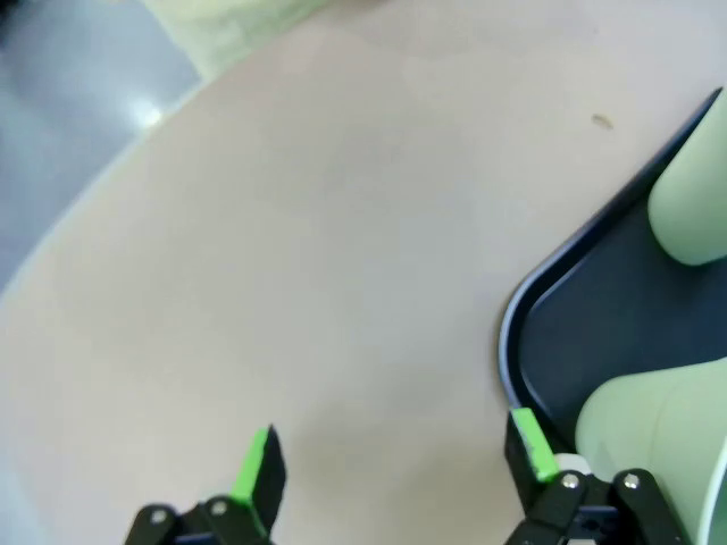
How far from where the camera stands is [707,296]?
203 millimetres

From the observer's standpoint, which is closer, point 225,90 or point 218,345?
point 218,345

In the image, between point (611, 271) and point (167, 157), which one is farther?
point (167, 157)

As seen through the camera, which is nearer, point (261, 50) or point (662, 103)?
point (662, 103)

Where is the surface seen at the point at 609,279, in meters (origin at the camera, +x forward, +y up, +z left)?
(0.221, -0.001, -0.149)

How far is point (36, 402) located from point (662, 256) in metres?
0.52

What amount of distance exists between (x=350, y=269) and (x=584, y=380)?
0.516 ft

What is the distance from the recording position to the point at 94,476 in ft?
0.87

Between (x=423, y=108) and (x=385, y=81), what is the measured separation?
1.46 inches

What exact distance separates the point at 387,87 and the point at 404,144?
4.9 centimetres

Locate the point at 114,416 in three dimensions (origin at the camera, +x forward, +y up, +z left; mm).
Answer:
(269, -107, 194)

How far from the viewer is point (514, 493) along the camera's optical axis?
210mm

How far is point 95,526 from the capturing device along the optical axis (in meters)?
0.26

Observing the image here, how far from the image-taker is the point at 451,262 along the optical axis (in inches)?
9.53

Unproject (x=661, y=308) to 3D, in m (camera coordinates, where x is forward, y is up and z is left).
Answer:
(0.210, -0.018, -0.186)

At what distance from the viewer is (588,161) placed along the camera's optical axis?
23.5 cm

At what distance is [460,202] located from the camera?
248mm

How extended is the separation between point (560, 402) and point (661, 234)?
0.12 meters

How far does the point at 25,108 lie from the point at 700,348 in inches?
66.70

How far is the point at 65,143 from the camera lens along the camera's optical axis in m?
1.15

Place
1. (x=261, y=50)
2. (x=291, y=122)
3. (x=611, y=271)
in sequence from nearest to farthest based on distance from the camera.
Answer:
(x=611, y=271)
(x=291, y=122)
(x=261, y=50)

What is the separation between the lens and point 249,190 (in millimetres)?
278

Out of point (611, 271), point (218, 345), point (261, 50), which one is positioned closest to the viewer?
point (611, 271)
